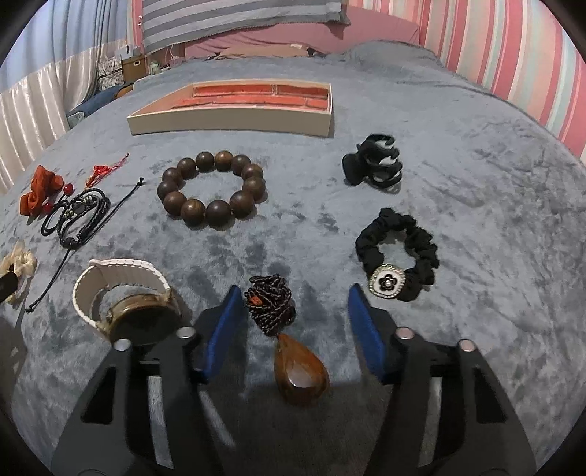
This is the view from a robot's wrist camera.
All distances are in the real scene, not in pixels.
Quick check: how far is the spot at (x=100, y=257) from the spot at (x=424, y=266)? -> about 241 millimeters
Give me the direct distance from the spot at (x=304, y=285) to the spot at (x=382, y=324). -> about 61 millimeters
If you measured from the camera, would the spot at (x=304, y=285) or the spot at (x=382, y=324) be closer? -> the spot at (x=382, y=324)
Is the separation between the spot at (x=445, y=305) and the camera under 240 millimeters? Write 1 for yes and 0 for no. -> 1
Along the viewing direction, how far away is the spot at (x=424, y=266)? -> about 134 millimeters
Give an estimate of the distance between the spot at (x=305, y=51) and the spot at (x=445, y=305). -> about 1815 millimeters
